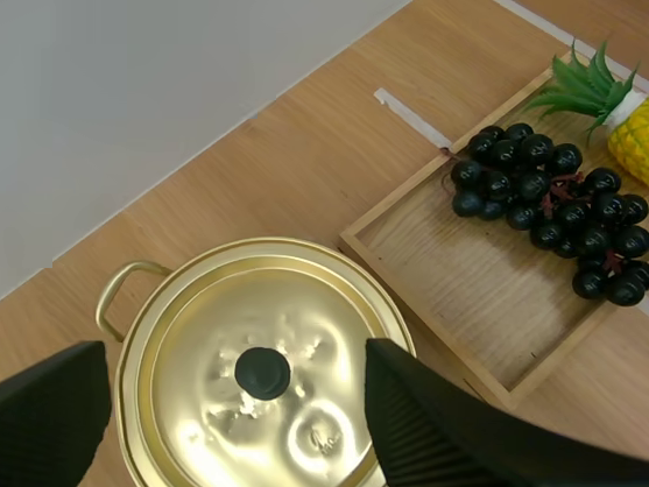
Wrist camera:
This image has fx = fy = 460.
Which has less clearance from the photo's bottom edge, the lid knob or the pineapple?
the lid knob
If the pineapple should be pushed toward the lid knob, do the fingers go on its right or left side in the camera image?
right
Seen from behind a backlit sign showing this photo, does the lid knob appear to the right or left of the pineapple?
right
